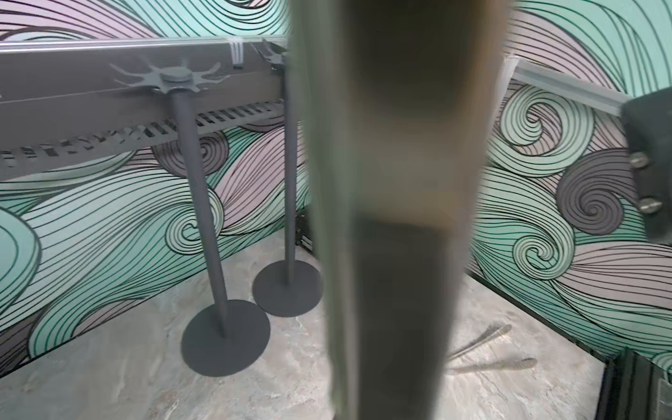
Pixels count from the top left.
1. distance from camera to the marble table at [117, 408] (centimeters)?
48.0 centimeters.
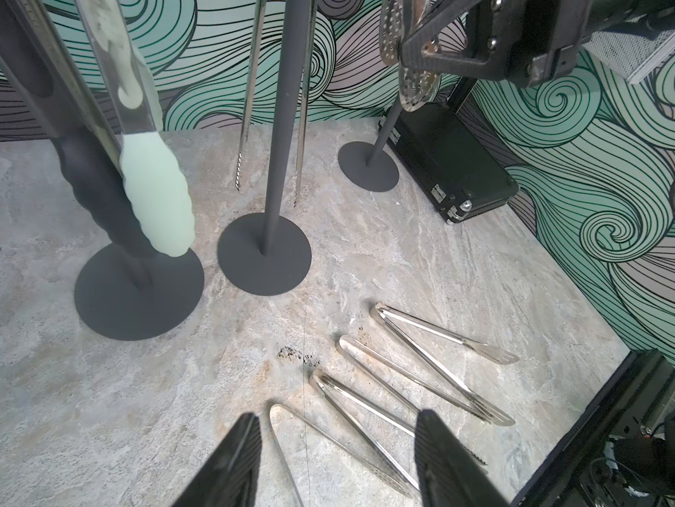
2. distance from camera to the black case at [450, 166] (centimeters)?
61.3 centimeters.
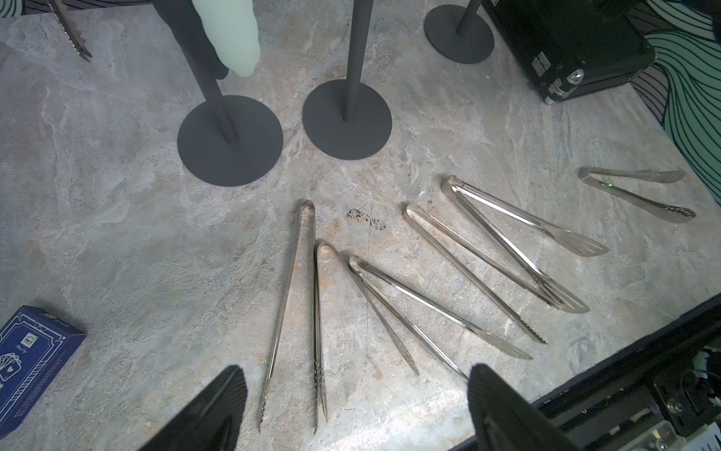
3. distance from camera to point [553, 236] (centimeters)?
38.1 centimeters.
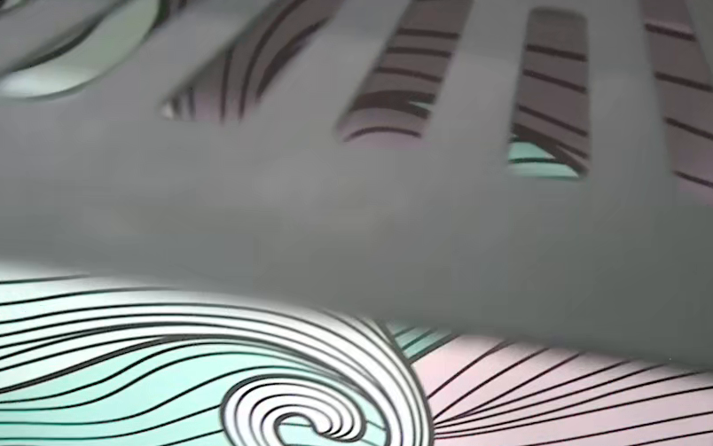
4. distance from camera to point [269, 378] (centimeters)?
32.0 centimeters.
